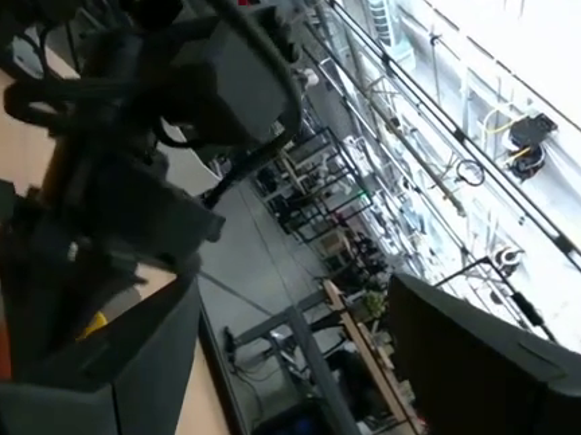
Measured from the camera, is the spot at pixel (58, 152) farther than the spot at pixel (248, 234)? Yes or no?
no
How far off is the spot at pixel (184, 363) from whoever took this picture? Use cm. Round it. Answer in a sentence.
That's 9 cm.
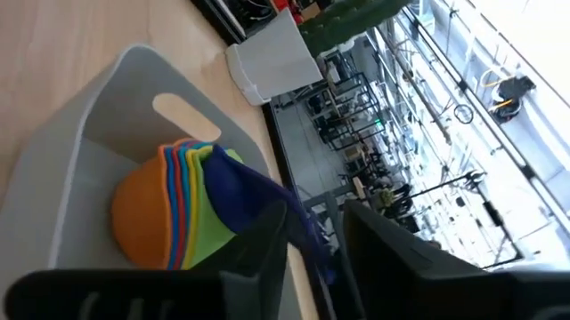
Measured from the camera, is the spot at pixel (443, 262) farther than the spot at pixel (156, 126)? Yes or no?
no
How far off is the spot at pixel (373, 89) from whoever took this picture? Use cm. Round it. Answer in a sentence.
That's 416 cm.
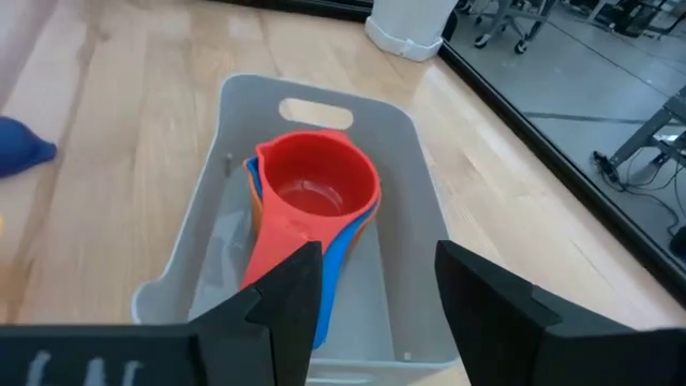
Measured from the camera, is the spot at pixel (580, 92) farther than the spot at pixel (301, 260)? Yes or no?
yes
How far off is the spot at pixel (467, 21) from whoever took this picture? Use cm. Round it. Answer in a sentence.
That's 369 cm.
